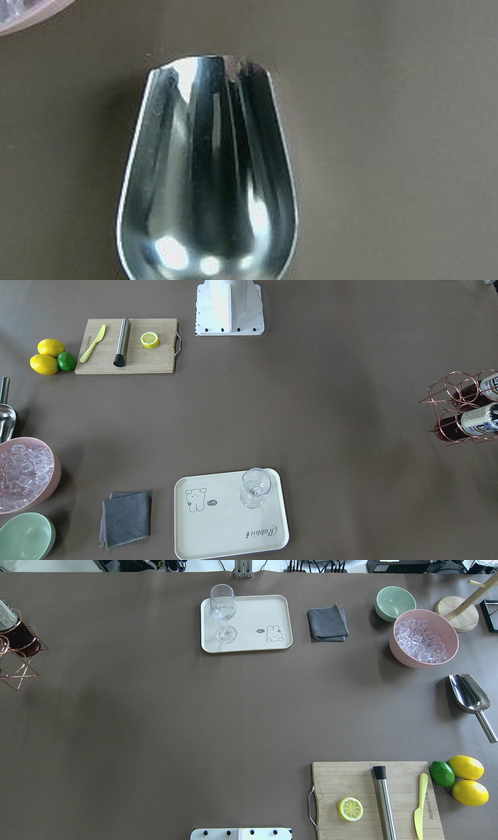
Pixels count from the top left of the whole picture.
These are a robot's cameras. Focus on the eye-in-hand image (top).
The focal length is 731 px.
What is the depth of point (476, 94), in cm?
43.3
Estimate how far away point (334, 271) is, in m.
0.429
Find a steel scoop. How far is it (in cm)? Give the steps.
Pixel: (208, 193)
Endpoints: (118, 246), (283, 276)
Span in the image = √((283 - 118)² + (276 - 246)²) = 168 px
Physical span ≈ 9.0 cm
Depth = focal length × physical span / span in the image = 731 × 9.0 / 168 = 39.2 cm
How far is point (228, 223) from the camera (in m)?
0.406
